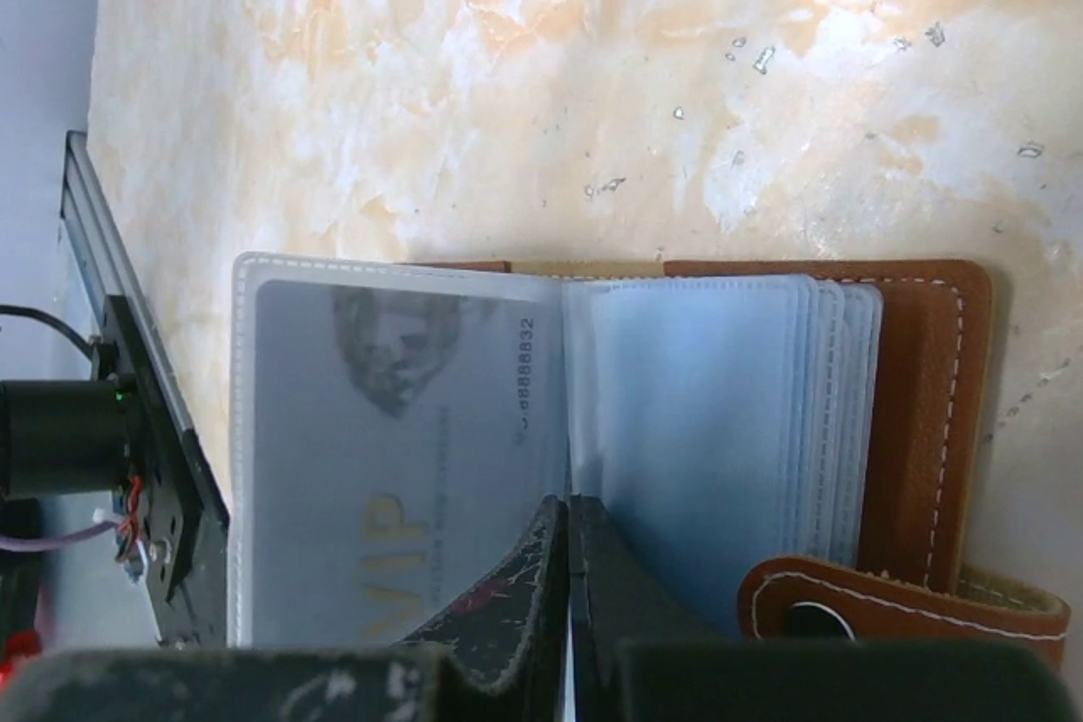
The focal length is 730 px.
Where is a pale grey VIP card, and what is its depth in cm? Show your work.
Pixel: (398, 459)
Edges: (235, 452), (565, 467)
Apparent size = √((565 − 235)² + (467 − 452)²) = 330 px
Physical size ≈ 6.5 cm
Depth = focal length × physical size / apparent size = 730 × 6.5 / 330 = 14.4 cm
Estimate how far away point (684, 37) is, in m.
0.133
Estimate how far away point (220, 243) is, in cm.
32.5
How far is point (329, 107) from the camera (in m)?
0.240
